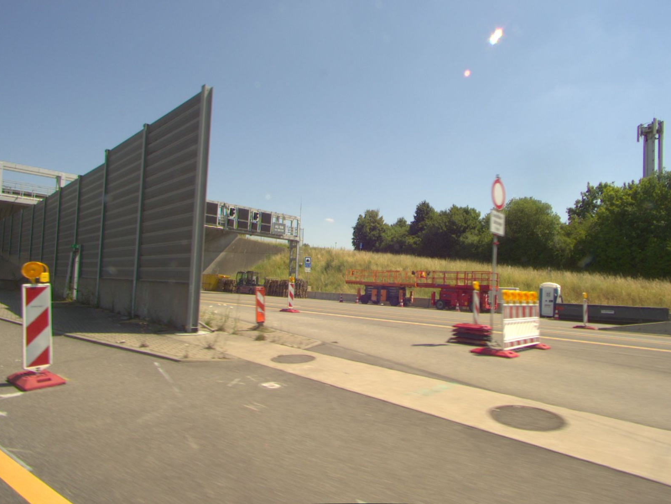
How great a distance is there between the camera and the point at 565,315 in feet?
79.2

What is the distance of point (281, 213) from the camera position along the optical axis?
4862 cm

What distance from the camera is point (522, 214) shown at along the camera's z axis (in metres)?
53.0

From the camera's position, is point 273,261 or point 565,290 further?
point 273,261

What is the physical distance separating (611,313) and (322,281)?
31.5m

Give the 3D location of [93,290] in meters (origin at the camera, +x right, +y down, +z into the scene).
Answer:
(-8.69, 1.36, 15.40)

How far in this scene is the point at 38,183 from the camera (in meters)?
33.1

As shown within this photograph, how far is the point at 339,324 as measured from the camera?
13.4 m

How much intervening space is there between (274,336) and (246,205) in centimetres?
3733

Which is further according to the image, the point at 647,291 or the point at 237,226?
the point at 237,226

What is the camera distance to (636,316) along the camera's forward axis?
2191 centimetres

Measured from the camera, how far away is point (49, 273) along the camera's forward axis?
73.3ft

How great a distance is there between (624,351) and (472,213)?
2539 inches

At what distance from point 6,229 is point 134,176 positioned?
3081cm

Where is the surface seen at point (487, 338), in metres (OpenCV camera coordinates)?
(3.56, 1.95, 9.39)

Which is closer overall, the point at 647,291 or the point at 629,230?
the point at 647,291

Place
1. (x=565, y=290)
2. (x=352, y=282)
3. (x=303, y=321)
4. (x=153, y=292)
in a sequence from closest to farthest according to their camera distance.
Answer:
(x=153, y=292) < (x=303, y=321) < (x=565, y=290) < (x=352, y=282)

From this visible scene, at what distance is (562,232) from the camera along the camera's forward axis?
52.3m

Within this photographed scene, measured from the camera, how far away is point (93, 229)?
17.4m

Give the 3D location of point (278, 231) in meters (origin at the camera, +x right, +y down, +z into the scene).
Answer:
(-6.48, -2.30, 48.08)

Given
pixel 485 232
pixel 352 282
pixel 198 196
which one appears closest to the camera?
pixel 198 196

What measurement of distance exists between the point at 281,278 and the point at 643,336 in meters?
43.1

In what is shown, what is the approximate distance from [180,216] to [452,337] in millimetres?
7638
